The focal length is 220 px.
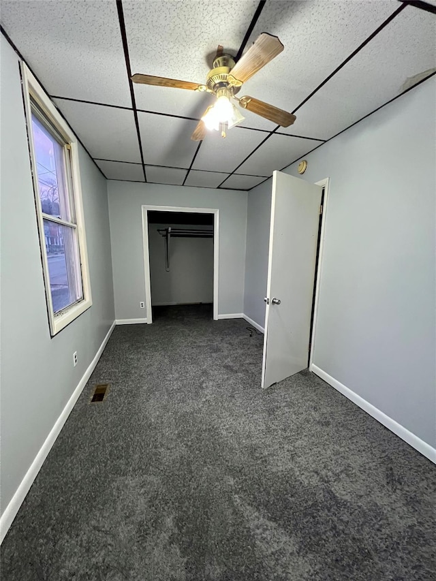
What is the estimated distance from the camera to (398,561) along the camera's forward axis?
1.00m

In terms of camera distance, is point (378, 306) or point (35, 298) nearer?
point (35, 298)

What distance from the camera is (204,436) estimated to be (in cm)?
166

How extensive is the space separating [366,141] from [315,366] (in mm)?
2221

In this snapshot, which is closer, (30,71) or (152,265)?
(30,71)

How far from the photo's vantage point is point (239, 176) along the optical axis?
3.34 metres

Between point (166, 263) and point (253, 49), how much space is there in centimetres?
455

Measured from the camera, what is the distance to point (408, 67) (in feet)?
4.37

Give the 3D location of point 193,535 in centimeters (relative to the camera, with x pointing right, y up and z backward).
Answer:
(-12, -119, -107)

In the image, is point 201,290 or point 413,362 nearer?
point 413,362

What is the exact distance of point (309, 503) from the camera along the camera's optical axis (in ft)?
4.03

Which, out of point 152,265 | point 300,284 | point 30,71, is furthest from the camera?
point 152,265

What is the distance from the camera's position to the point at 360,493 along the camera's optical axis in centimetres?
128

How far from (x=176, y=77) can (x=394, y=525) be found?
2.88 meters

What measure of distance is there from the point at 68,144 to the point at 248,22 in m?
1.89

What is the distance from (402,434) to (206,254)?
4.69 metres

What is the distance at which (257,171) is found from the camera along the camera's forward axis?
3.16 m

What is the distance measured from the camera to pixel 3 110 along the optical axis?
114 cm

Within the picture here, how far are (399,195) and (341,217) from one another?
52 centimetres

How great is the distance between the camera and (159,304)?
217 inches

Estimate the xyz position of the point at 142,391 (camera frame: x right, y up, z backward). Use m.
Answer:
(-0.74, -0.99, -2.16)

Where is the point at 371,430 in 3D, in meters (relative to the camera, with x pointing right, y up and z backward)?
(1.20, -1.10, -1.72)

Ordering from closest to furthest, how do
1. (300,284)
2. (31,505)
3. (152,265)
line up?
(31,505)
(300,284)
(152,265)
